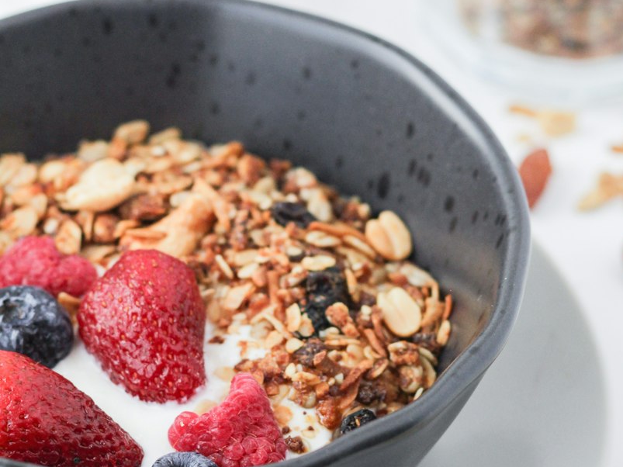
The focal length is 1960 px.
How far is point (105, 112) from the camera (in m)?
0.465
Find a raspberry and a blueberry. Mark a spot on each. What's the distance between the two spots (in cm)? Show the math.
Raspberry: pixel (233, 429), depth ≈ 37.6 cm
Blueberry: pixel (181, 465), depth ≈ 36.8 cm
Difference across the image ≈ 1.1 cm
Depth difference = 37.6 − 36.8 = 0.8 cm
Distance = √(difference across the image² + depth difference²) = √(1.1² + 0.8²) = 1.4 cm
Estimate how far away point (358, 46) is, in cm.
44.1
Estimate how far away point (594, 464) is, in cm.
39.9
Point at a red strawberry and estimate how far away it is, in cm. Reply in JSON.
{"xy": [147, 326], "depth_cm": 39.1}
